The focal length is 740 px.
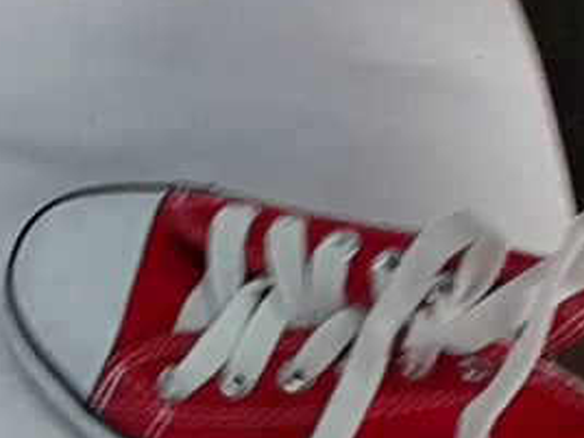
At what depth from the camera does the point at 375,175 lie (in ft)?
0.85

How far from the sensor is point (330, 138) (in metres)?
0.27

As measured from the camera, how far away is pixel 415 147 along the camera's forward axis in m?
0.26

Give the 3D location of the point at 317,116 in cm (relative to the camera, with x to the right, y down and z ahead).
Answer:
(1.0, -3.8, 27.5)

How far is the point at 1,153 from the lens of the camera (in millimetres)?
287

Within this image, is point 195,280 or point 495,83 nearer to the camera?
point 195,280

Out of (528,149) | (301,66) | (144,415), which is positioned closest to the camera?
(144,415)

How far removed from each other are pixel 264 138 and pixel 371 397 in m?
0.12

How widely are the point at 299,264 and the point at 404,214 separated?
0.239 ft

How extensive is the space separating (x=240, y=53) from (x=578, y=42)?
0.20 metres

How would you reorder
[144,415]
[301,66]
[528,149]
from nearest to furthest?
[144,415] → [528,149] → [301,66]

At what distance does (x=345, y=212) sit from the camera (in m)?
0.25

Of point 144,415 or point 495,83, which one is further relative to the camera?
point 495,83

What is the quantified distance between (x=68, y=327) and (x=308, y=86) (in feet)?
0.44

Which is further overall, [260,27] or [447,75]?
[260,27]

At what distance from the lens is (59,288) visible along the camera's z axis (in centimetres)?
20.4

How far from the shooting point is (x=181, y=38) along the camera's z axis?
0.991 ft

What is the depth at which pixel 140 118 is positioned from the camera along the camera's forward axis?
0.28m

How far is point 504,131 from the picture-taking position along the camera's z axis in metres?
0.26

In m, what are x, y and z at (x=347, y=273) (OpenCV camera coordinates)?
(0.014, 0.014, 0.185)

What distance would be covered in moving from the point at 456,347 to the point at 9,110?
216mm

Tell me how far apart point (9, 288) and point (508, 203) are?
0.542 ft

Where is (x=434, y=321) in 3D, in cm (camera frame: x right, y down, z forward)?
(3.4, 2.4, 17.3)
